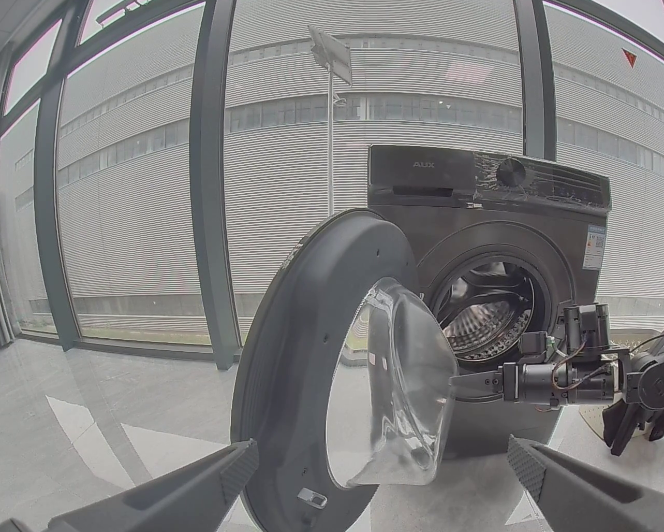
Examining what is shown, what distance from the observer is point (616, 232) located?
971 millimetres

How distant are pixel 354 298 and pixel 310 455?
0.151 metres

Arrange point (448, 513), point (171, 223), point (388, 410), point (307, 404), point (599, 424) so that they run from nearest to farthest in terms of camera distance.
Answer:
point (307, 404) → point (388, 410) → point (448, 513) → point (599, 424) → point (171, 223)

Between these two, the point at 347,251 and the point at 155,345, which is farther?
the point at 155,345

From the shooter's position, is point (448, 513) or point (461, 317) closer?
point (448, 513)

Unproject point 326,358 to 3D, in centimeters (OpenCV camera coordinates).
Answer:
(-0.6, 7.7, 21.8)

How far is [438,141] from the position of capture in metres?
1.077

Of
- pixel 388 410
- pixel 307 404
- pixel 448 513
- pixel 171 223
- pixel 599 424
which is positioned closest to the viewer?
pixel 307 404

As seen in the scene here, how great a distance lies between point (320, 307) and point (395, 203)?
1.233 ft

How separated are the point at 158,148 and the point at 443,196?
1.462 m

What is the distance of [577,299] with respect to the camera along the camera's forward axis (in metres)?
0.484

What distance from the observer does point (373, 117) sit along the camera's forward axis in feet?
3.637

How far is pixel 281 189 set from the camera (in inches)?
48.45

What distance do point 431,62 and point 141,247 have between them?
1.733 meters

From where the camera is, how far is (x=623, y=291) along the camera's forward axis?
1.004 m

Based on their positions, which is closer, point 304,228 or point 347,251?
point 347,251

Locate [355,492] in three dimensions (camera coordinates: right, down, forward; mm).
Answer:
(20, 277, 260)

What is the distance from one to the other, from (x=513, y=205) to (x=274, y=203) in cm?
100.5

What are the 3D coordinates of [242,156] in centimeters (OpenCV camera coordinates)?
(-42.5, -51.7, 123.4)

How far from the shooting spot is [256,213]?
1.268 metres

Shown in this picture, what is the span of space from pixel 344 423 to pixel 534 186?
0.573 m

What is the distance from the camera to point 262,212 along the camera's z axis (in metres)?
1.262

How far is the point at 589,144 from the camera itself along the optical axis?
0.893m
